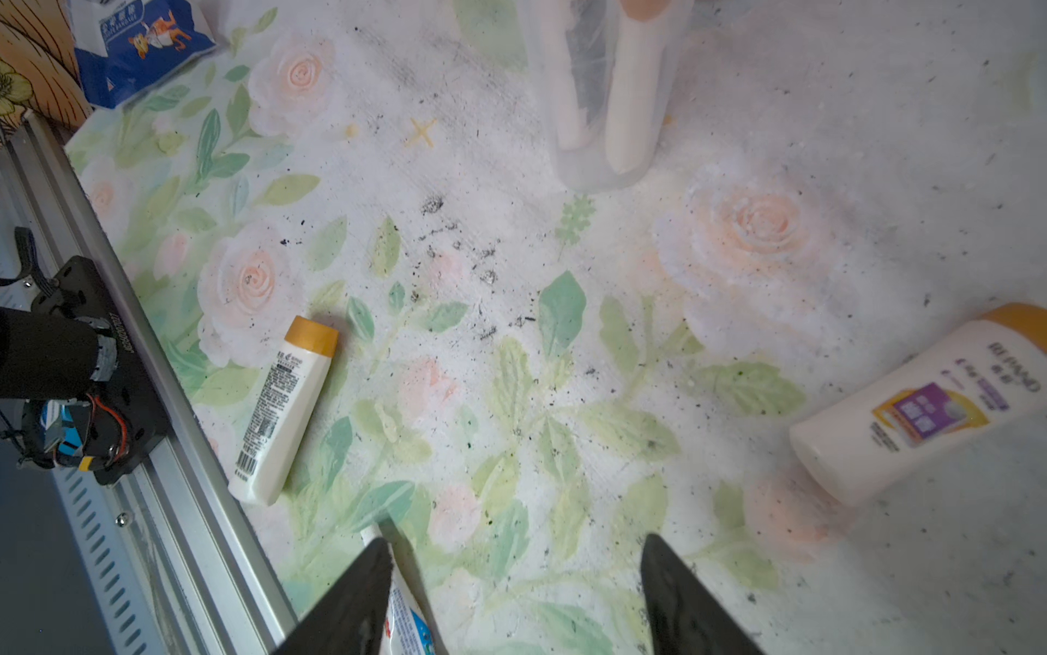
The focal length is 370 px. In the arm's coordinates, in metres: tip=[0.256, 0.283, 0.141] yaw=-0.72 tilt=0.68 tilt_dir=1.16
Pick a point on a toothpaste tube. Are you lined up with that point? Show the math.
Toothpaste tube: at (409, 618)
Where the gripper would land if lowered vertically: (567, 472)
Error right in the image ≈ -0.093 m
Error up in the image ≈ -0.079 m
Image right, in the arm's axes = (cos(yaw), sin(yaw)) = (cos(-0.72), sin(-0.72)) = (0.752, -0.659)
Image up, in the arm's axes = (-sin(yaw), cos(yaw)) = (0.659, 0.752)
Move = error right × image right + error up × image up = -0.093 × (0.752, -0.659) + (-0.079) × (0.659, 0.752) = (-0.122, 0.002) m
New position = tip + move = (0.256, 0.283) + (-0.122, 0.002) = (0.134, 0.285) m
Length of the move = √((-0.122)² + 0.002²) = 0.122 m
Lined up (within 0.02 m)? 0.122 ≥ 0.02, so no
